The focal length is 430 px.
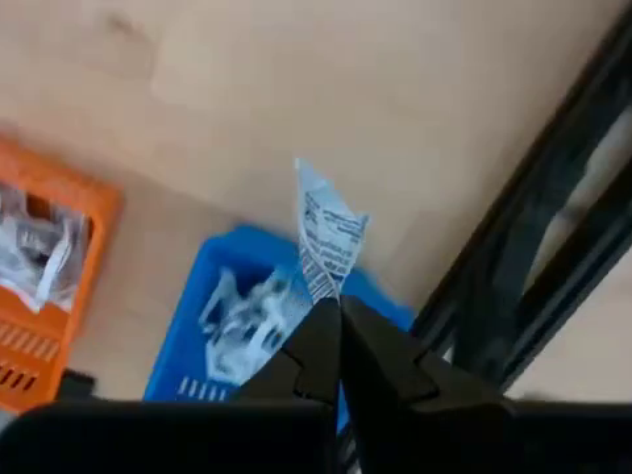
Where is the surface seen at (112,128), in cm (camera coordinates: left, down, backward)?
(11.3, -6.1, -23.3)

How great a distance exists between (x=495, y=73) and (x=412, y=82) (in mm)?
41

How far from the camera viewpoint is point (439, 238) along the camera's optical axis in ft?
0.846

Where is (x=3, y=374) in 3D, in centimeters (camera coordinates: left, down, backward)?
(19.4, 8.5, -25.4)

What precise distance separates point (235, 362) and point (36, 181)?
0.508 ft

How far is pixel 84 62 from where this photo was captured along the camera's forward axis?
0.717ft

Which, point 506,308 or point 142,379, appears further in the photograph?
point 142,379

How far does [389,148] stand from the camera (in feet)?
0.773

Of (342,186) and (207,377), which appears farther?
(207,377)

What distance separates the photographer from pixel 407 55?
0.215m

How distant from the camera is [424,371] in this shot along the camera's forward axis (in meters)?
0.066

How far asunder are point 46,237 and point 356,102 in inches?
7.31

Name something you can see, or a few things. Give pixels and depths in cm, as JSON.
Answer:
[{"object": "blue tray", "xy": [216, 316], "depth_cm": 27.7}]

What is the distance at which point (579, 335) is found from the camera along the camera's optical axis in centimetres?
27.9

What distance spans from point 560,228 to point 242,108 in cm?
18.3

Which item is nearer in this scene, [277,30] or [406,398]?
[406,398]

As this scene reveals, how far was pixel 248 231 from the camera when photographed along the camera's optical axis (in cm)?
24.6

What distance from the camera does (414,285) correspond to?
0.891ft
